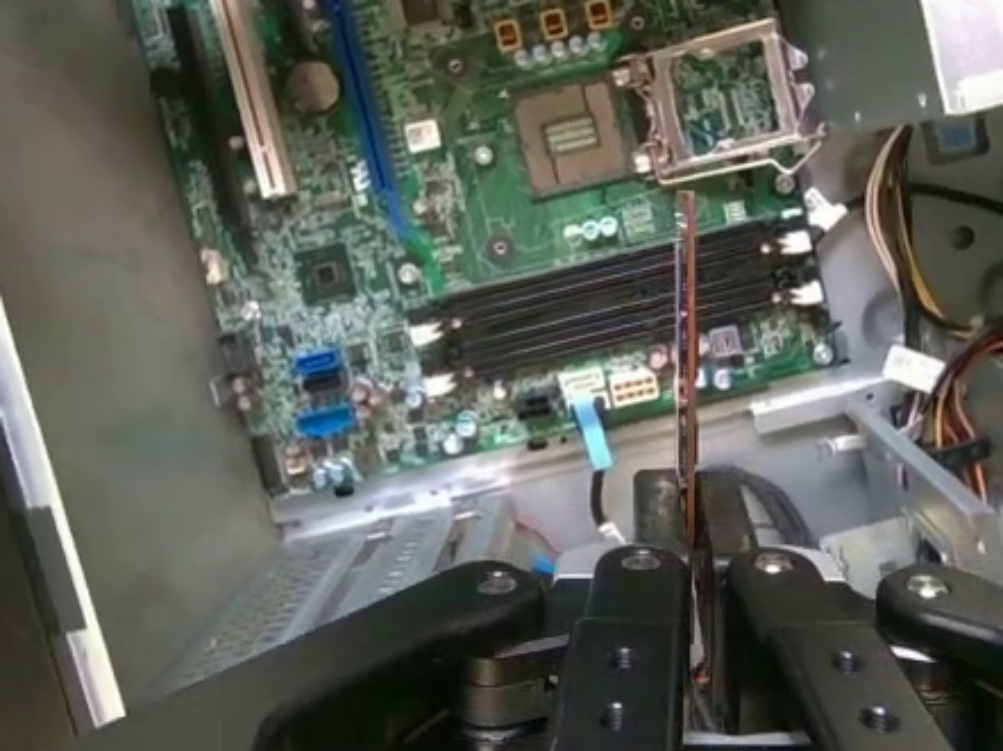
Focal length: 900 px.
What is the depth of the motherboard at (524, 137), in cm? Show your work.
Real span ≈ 24.8 cm
Edge pixels: (191, 212), (800, 76)
Span in pixels = √((800 - 191)² + (212 - 76)²) = 624 px
Depth = focal length × real span / span in pixels = 900 × 24.8 / 624 = 35.8 cm
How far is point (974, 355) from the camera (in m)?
0.336
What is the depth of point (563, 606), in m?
0.114
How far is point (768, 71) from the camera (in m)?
0.341
